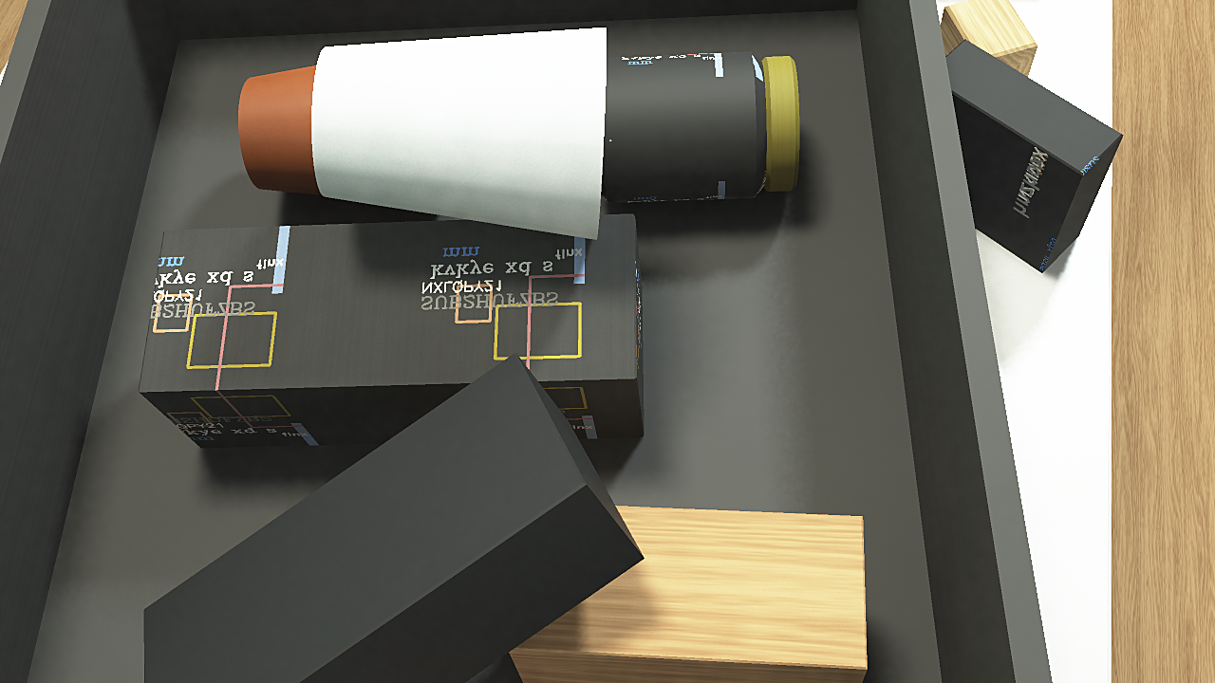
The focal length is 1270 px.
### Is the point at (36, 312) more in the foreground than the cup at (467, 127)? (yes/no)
no

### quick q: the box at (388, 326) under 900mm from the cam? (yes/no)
yes

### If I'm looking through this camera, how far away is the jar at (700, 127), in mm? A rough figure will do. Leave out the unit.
577

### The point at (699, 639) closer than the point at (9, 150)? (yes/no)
yes

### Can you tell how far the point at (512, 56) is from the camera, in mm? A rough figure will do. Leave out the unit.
478

